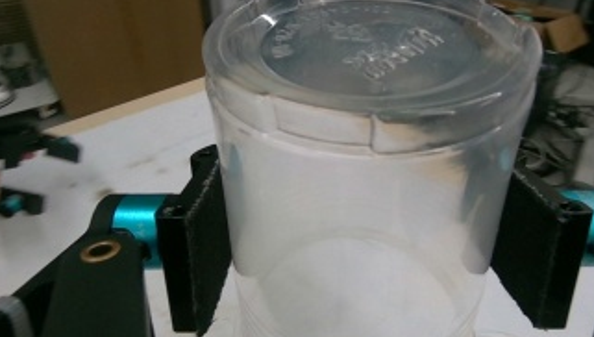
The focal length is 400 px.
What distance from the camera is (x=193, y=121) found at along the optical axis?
64.4cm

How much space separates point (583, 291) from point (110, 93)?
2.059 metres

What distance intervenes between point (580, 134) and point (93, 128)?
1.928 m

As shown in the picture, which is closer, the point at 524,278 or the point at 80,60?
the point at 524,278

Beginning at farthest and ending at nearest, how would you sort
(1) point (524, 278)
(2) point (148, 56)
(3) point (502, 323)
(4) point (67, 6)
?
(2) point (148, 56), (4) point (67, 6), (3) point (502, 323), (1) point (524, 278)

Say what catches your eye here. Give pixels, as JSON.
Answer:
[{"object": "clear plastic cup", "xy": [372, 169]}]

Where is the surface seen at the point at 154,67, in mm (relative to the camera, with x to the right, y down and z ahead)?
(-717, -510, 2024)

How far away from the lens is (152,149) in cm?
58.4

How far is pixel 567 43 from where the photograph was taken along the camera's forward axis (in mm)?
2212

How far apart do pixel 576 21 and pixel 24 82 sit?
307.1cm

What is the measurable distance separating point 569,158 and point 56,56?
7.416 ft

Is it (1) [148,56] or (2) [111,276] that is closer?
(2) [111,276]

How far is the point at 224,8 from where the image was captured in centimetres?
204.6

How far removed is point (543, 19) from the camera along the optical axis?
2301 millimetres

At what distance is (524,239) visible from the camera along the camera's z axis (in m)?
0.082

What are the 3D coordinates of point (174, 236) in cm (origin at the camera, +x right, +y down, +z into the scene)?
(-2.2, 1.2, 7.4)

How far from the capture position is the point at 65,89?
187.2 centimetres

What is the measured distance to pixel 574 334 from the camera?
32.8 cm
